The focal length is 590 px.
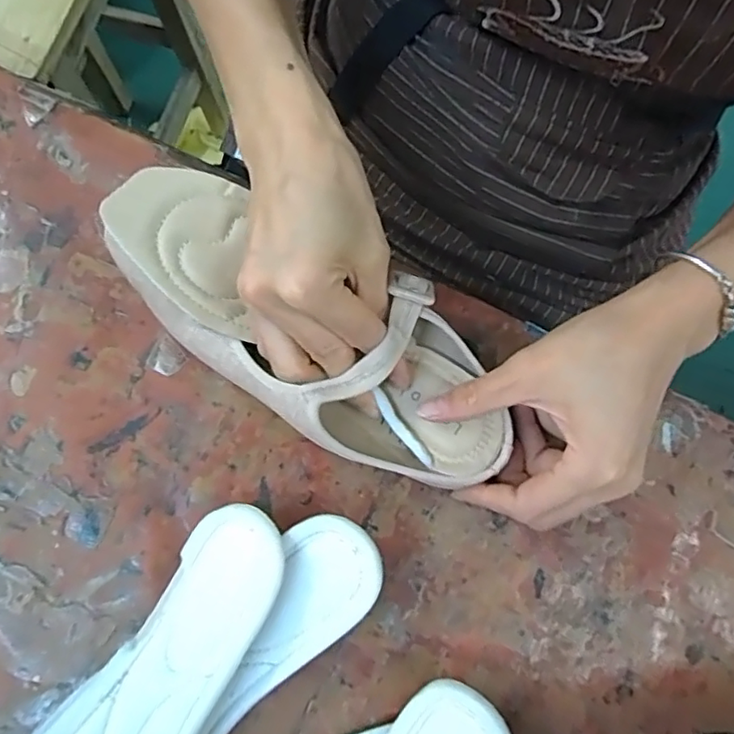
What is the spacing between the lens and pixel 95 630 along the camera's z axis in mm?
298

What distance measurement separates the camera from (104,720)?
0.27 metres

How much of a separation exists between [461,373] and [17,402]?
24.3cm

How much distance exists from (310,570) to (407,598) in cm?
5.8

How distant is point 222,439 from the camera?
1.061ft

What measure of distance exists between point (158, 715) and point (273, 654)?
56 mm

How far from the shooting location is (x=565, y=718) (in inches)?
11.54

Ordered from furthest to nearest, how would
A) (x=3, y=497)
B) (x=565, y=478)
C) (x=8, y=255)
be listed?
(x=8, y=255) > (x=3, y=497) > (x=565, y=478)

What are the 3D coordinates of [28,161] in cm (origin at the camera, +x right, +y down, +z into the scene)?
(-20.7, -12.6, 36.1)

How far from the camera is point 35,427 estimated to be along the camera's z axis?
1.052 feet

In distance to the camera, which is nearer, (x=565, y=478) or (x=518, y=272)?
(x=565, y=478)

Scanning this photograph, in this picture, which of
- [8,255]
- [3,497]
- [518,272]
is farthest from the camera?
[518,272]

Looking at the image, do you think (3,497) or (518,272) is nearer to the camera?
(3,497)

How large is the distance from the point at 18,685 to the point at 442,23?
415mm

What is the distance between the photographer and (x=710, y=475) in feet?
1.06

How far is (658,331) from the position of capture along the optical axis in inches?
10.59

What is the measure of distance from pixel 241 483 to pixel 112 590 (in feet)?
0.27

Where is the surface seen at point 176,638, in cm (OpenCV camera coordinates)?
(-9.0, 12.8, 27.8)

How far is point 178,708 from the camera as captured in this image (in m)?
0.27

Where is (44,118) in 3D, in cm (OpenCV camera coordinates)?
(-19.9, -15.4, 36.5)

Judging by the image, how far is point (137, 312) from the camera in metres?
0.34

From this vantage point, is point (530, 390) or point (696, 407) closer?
point (530, 390)

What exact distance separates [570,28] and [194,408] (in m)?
0.26
